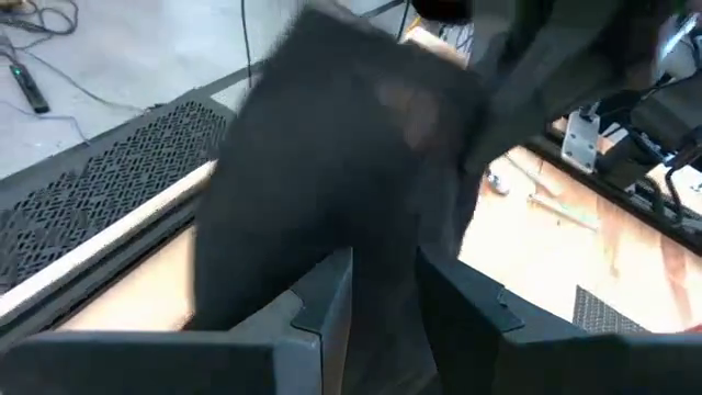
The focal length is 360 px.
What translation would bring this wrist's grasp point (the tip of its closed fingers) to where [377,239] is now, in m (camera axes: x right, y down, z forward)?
(-0.002, -0.006, 0.011)

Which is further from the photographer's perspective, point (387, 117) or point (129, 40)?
point (129, 40)

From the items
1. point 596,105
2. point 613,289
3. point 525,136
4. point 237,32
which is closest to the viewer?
point 525,136

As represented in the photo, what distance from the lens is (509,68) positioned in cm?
13.6

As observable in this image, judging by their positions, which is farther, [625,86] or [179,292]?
[179,292]

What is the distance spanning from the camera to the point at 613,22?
12.4 cm

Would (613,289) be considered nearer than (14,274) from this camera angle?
Yes

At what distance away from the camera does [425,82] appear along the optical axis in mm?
125

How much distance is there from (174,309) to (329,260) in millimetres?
219

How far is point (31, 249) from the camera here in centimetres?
53.7

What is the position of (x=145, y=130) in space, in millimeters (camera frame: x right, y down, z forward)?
(-435, -148, 735)

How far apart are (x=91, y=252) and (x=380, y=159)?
0.237 meters

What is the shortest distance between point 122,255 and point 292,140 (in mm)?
208

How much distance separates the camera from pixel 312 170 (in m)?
0.120

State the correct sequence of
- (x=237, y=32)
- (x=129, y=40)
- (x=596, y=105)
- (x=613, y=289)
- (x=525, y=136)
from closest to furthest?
(x=525, y=136) < (x=613, y=289) < (x=596, y=105) < (x=129, y=40) < (x=237, y=32)

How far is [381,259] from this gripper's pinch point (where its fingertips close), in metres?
0.012

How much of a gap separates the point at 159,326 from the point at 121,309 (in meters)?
0.029

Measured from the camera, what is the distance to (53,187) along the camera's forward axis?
605 mm

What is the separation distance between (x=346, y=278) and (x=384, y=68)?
0.260 feet

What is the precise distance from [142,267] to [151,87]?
5.419 ft

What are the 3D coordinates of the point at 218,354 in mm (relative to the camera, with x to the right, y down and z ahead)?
(-13, 15, 34)

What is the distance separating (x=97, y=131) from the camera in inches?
54.31

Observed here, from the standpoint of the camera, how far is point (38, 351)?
34 millimetres

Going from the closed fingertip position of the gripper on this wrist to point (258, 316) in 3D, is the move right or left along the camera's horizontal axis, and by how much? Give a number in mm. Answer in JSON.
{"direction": "left", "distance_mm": 27}

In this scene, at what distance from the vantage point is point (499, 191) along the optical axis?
0.458 metres

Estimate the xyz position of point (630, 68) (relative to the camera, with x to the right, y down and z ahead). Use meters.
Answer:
(0.107, -0.052, 0.137)

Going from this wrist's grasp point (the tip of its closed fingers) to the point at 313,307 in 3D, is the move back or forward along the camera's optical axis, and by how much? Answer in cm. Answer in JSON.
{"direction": "back", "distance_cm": 4.4}
